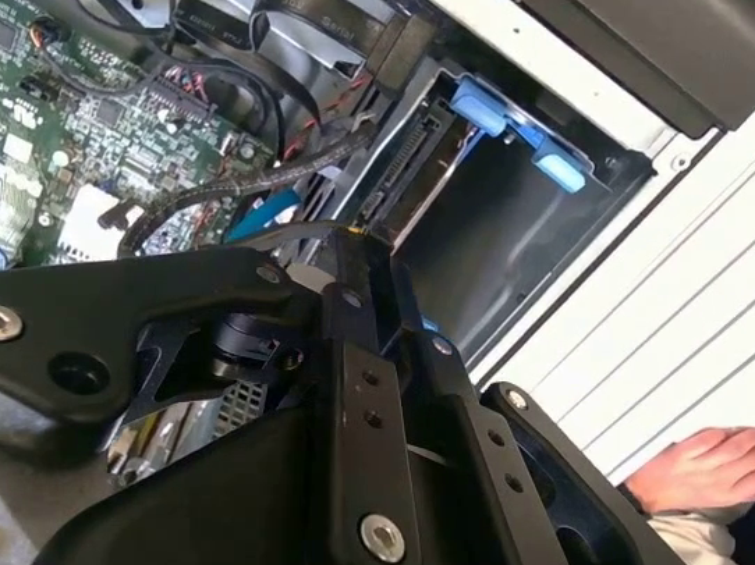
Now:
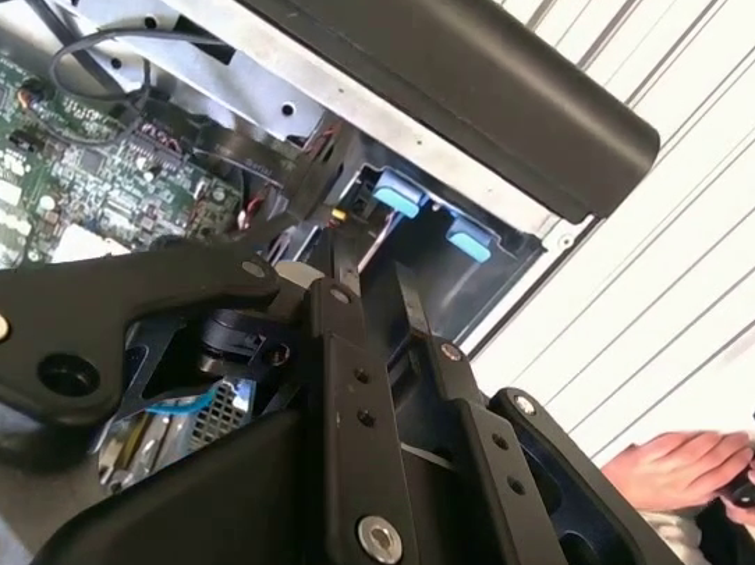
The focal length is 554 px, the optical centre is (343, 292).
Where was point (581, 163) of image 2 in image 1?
[710, 58]
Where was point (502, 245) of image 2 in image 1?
[595, 175]
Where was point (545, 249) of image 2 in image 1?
[655, 172]
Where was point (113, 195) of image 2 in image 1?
[132, 152]
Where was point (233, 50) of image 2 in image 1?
out of view
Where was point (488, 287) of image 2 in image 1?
[568, 233]
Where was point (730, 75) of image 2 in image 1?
out of view
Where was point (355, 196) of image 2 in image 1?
[425, 117]
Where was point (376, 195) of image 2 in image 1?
[455, 107]
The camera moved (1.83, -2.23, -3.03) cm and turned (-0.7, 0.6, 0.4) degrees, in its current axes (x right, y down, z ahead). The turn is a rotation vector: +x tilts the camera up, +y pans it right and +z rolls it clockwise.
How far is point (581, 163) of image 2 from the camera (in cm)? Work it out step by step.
In image 1: (710, 58)
Lens distortion: small
Without the rotation = (710, 58) rotated by (0.7, -0.6, -0.4) degrees = (702, 49)
Shift in x = 702 - 581 = 121 px
Pixels from centre = 702 - 343 = 359 px
Depth = (focal length × move right - pixels from centre × move ahead) / shift = (554 × 1.83 - 359 × (-3.03)) / 121 = (1013.82 - (-1087.77)) / 121 = 2101.59 / 121 = 17.4 cm
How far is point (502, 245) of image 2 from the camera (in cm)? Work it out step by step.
In image 1: (595, 175)
Lens distortion: small
Without the rotation = (595, 175) rotated by (0.7, -0.6, -0.4) degrees = (588, 167)
Shift in x = 588 - 502 = 86 px
Pixels from centre = 588 - 343 = 245 px
Depth = (focal length × move right - pixels from centre × move ahead) / shift = (554 × 1.83 - 245 × (-3.03)) / 86 = (1013.82 - (-742.35)) / 86 = 1756.17 / 86 = 20.4 cm
